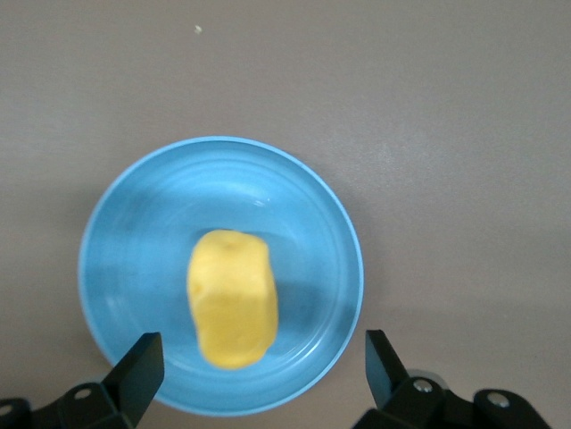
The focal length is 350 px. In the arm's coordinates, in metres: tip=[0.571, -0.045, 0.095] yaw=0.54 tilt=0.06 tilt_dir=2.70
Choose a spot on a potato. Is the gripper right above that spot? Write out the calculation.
Potato: pixel (232, 298)
Where the gripper would land: (273, 300)
Offset right in the image ~ -0.025 m
Offset up in the image ~ 0.005 m
Image right, in the arm's axes = (cos(yaw), sin(yaw)) = (cos(0.54), sin(0.54)) = (0.858, 0.514)
Image up, in the arm's axes = (-sin(yaw), cos(yaw)) = (-0.514, 0.858)
Move = offset right * image right + offset up * image up = -0.025 * (0.858, 0.514) + 0.005 * (-0.514, 0.858) = (-0.024, -0.009) m
Target = tip + move = (0.571, -0.045) + (-0.024, -0.009) = (0.547, -0.054) m
Distance to move = sqrt((-0.024)**2 + (-0.009)**2) = 0.026 m
Lined up (within 0.02 m)? 0.026 >= 0.02, so no
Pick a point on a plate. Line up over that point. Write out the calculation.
Plate: pixel (134, 268)
Where the gripper would land: (273, 300)
Offset right in the image ~ -0.105 m
Offset up in the image ~ 0.015 m
Image right, in the arm's axes = (cos(yaw), sin(yaw)) = (cos(0.54), sin(0.54)) = (0.858, 0.514)
Image up, in the arm's axes = (-sin(yaw), cos(yaw)) = (-0.514, 0.858)
Move = offset right * image right + offset up * image up = -0.105 * (0.858, 0.514) + 0.015 * (-0.514, 0.858) = (-0.098, -0.041) m
Target = tip + move = (0.571, -0.045) + (-0.098, -0.041) = (0.473, -0.086) m
Distance to move = sqrt((-0.098)**2 + (-0.041)**2) = 0.106 m
Lined up to begin with (within 0.02 m)? 0.106 >= 0.02, so no
